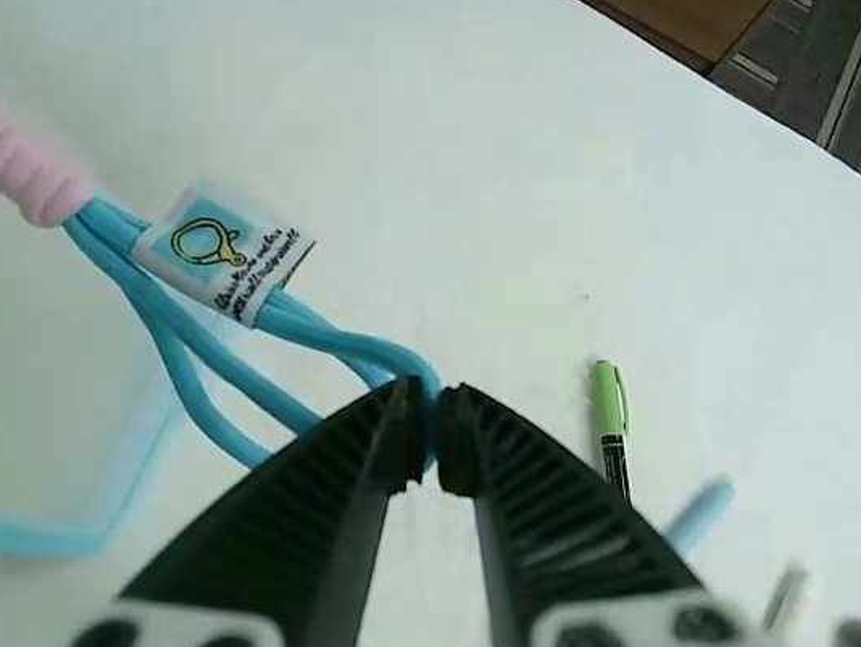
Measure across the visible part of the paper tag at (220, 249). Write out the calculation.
True span: about 2.4 cm
Edges: (195, 299), (243, 207)
Apparent span = sqrt((243 - 195)^2 + (299 - 207)^2) = 104 px
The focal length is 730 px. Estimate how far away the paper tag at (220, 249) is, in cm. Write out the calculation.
Depth = focal length * true span / apparent span = 730 * 2.4 / 104 = 16.8 cm
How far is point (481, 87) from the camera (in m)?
0.442
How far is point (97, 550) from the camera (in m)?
0.320
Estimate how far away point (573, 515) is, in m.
0.100
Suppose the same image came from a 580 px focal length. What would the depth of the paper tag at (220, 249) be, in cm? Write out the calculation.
Depth = focal length * true span / apparent span = 580 * 2.4 / 104 = 13.4 cm
